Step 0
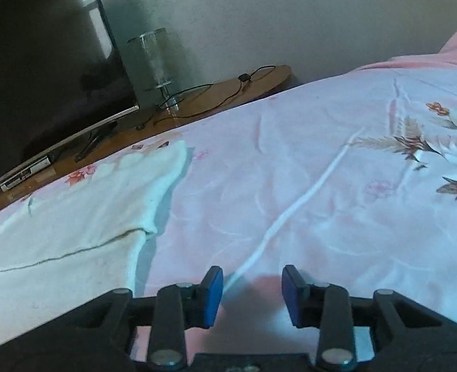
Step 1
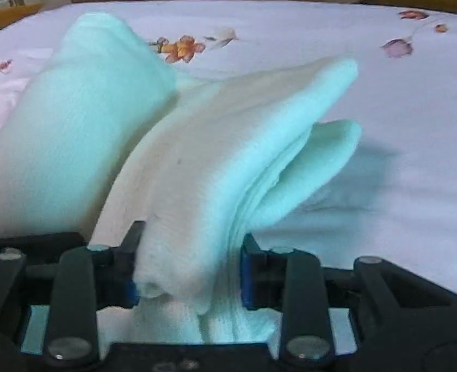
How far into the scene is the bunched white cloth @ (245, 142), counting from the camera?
~136 mm

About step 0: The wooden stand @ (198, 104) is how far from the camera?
~763 mm

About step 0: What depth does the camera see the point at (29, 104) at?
~715 mm

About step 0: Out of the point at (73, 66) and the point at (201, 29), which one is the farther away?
The point at (201, 29)

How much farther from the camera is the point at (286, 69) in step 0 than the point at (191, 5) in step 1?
368 mm

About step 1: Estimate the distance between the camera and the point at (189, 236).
~121 mm

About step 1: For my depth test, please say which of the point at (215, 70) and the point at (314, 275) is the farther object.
The point at (215, 70)

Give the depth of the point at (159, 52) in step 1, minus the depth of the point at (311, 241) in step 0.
225 mm

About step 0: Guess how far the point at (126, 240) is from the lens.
~204 mm

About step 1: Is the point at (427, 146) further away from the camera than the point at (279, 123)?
Yep

